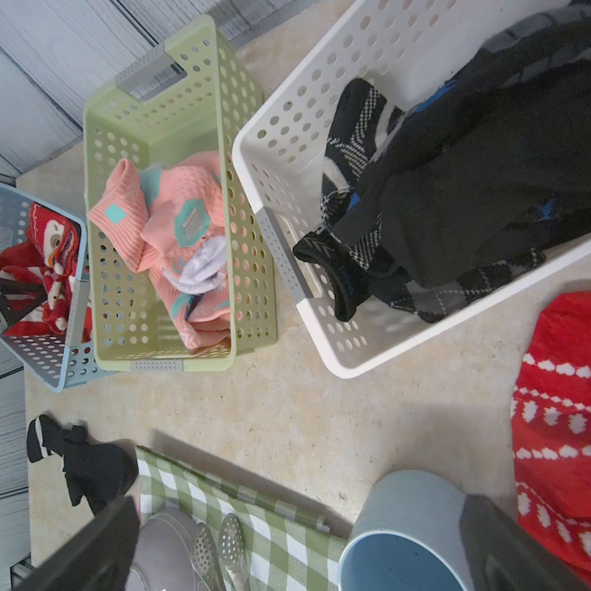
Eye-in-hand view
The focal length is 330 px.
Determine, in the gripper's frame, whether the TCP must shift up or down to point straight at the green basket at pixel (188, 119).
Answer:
up
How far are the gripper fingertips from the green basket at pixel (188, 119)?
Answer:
43.7 centimeters
